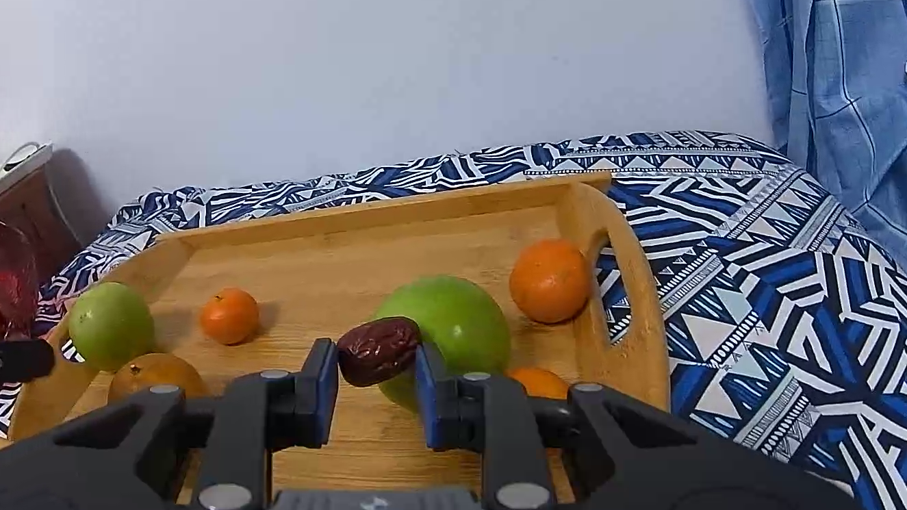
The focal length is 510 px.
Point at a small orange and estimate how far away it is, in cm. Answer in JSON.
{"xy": [552, 274], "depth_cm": 23.1}
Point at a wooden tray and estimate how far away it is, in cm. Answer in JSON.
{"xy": [320, 271], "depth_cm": 34.6}
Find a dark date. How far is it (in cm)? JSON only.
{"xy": [380, 348], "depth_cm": 14.0}
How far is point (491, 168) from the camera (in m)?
0.471
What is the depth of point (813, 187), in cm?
31.0
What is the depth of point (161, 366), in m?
0.222
